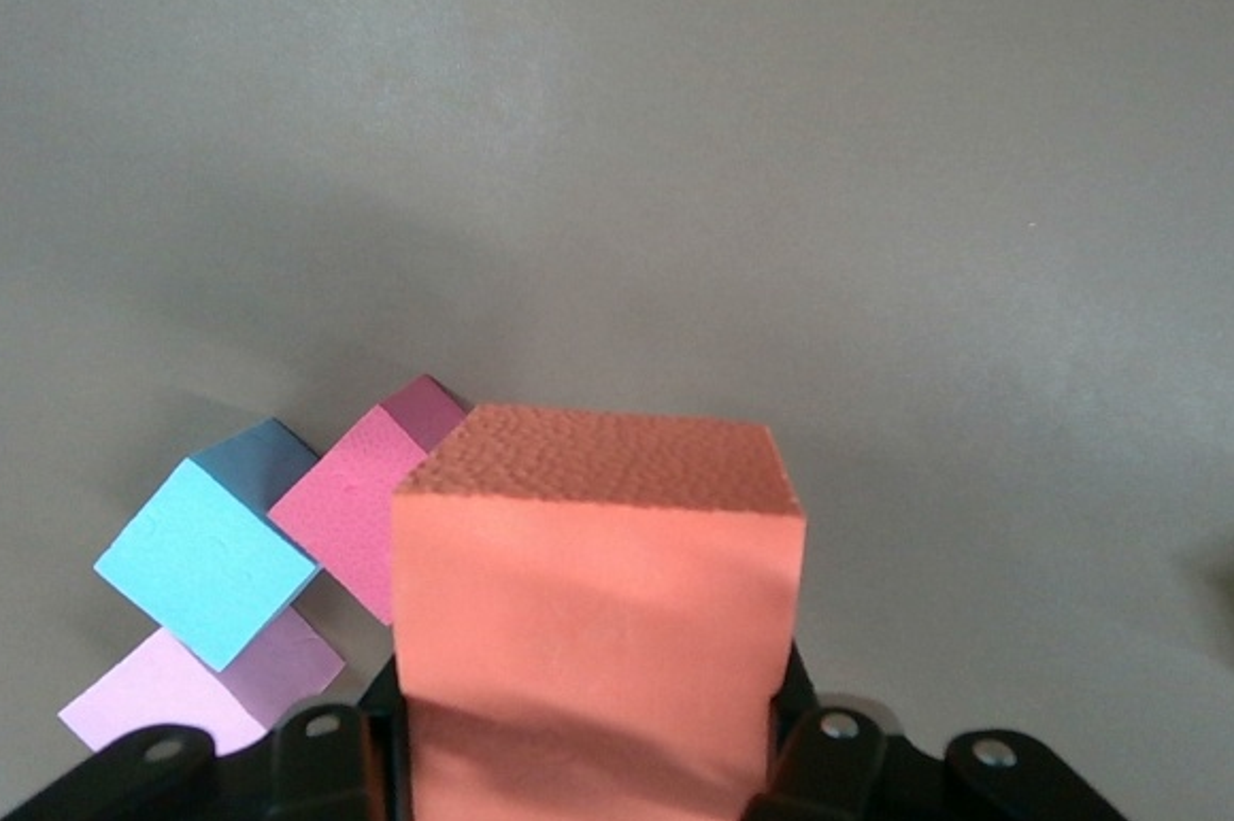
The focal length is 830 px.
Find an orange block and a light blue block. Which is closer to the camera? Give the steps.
Orange block: at (596, 564), depth ≈ 11.4 cm
Light blue block: at (205, 560), depth ≈ 29.4 cm
Depths: 11.4 < 29.4
Closer to the camera: orange block
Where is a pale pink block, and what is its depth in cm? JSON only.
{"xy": [162, 681], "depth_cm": 30.6}
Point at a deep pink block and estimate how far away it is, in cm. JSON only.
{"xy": [337, 511], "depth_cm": 29.0}
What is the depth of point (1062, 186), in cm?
32.2
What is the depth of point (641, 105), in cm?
31.9
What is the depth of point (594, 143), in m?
0.322
